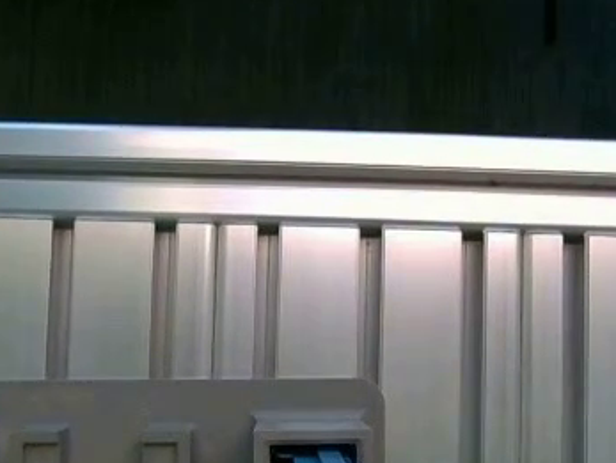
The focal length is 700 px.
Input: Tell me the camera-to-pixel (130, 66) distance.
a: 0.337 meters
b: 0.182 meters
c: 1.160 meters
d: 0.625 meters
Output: c: 1.160 meters
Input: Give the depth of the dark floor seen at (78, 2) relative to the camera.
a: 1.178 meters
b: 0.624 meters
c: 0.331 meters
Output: a: 1.178 meters
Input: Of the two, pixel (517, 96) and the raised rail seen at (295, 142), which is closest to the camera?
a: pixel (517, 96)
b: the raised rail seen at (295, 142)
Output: b: the raised rail seen at (295, 142)
